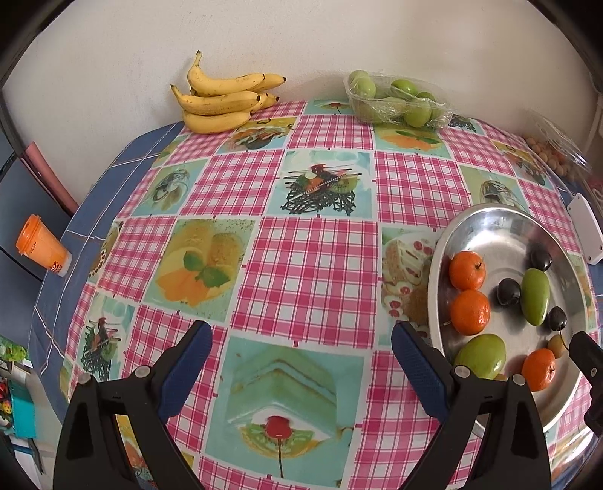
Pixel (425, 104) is 5 cm above the table.
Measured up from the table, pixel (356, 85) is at 6 cm.
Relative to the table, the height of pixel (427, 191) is 0 cm.
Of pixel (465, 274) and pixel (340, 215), pixel (465, 274) is higher.
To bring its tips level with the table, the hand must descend 5 cm.
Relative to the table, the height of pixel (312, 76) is 5 cm.
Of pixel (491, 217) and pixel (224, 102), pixel (224, 102) is higher.
